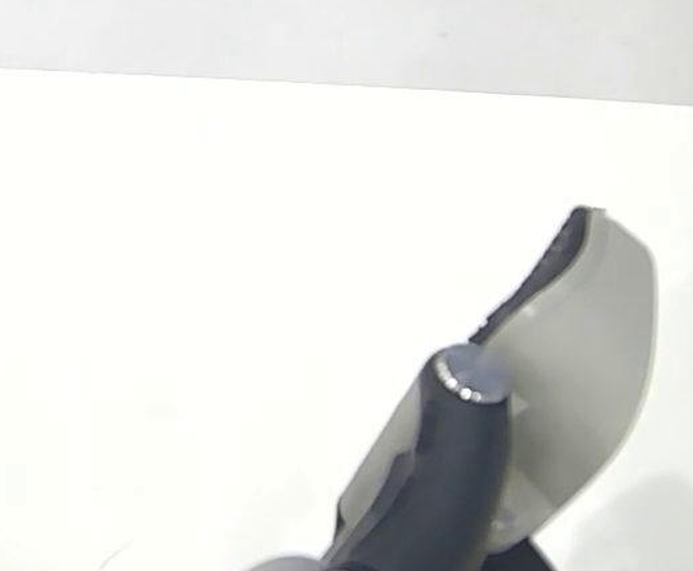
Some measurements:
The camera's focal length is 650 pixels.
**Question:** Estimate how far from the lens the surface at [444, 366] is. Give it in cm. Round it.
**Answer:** 9 centimeters

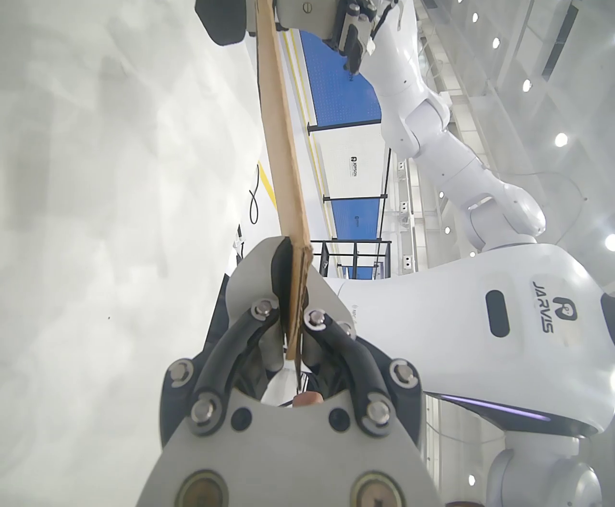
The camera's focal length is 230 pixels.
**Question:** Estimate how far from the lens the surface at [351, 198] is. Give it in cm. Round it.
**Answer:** 412 centimeters

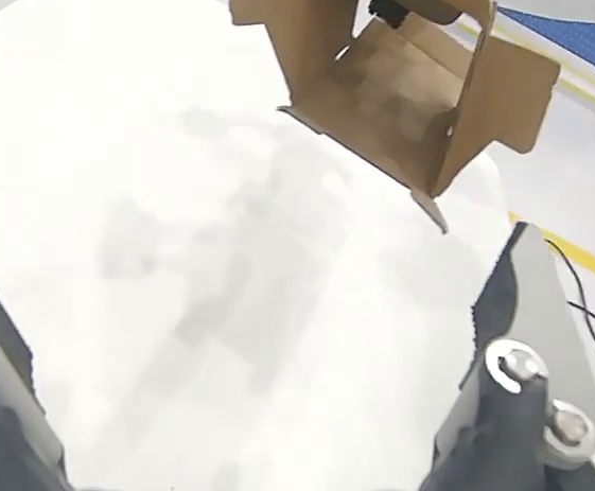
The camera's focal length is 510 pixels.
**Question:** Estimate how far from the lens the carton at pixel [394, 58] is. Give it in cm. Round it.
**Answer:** 29 centimeters

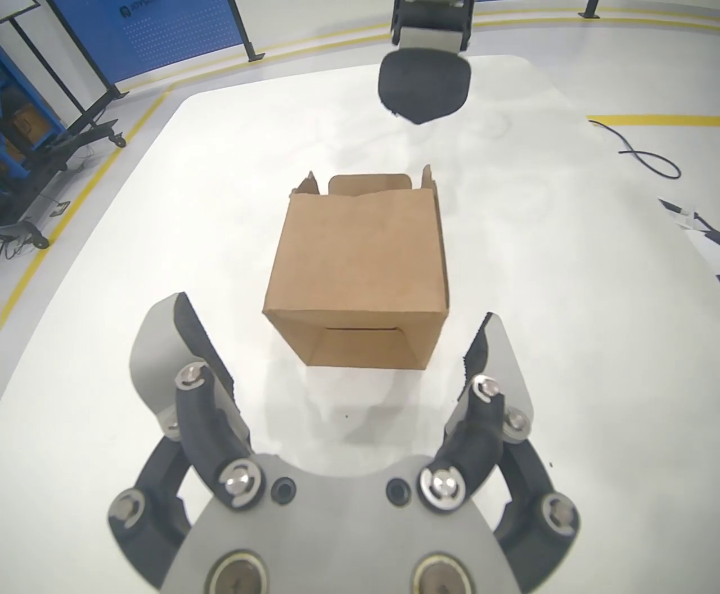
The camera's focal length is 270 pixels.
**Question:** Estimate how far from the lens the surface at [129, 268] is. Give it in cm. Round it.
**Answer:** 26 centimeters

